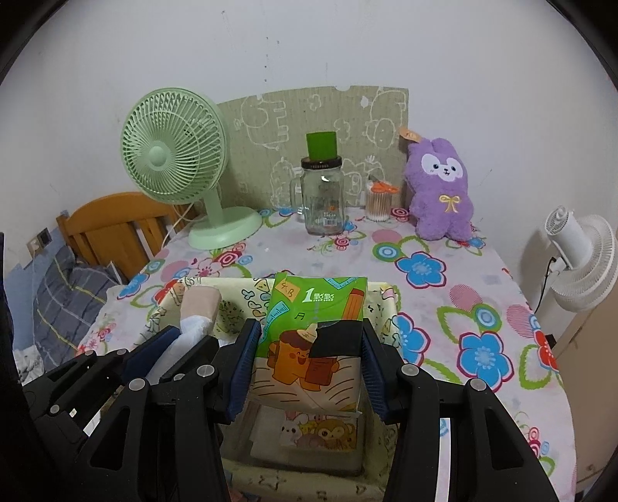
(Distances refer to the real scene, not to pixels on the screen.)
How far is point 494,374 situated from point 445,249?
244mm

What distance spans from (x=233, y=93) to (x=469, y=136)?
543 millimetres

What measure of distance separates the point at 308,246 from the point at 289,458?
335 mm

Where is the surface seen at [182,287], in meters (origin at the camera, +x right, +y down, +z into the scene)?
(-0.118, 0.021, 0.204)

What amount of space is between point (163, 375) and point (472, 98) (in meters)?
0.651

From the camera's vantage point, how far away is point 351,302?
0.366 feet

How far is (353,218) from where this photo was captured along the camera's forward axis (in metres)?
0.490

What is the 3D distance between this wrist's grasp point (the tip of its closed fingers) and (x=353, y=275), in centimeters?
22.5

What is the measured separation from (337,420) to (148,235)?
77.8 cm

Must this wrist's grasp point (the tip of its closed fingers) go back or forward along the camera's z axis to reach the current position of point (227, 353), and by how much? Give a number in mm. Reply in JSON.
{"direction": "back", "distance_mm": 41}

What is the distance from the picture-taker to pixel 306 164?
0.373 metres

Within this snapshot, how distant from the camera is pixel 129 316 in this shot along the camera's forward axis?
12.00 inches

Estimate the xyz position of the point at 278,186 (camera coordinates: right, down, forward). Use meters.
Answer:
(-0.068, -0.186, 0.546)

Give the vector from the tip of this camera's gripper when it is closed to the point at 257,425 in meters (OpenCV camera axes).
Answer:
(-0.045, 0.106, 0.043)

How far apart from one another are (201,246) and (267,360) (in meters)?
0.410

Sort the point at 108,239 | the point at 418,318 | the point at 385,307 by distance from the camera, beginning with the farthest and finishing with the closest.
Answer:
the point at 108,239 → the point at 418,318 → the point at 385,307

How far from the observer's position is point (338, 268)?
1.182 feet

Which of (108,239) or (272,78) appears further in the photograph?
(108,239)

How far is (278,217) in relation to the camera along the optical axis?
1.739ft

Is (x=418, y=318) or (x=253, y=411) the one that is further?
(x=418, y=318)

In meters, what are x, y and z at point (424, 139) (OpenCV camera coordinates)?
(0.245, -0.261, 0.405)

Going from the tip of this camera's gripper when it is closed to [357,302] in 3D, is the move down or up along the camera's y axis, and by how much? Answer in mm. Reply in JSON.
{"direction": "up", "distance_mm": 18}

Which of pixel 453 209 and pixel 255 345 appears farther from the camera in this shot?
pixel 453 209

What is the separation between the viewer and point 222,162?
33.8cm

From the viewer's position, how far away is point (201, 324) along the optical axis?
0.140 metres

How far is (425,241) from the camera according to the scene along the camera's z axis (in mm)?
396

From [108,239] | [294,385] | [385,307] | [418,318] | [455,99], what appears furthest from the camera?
[108,239]
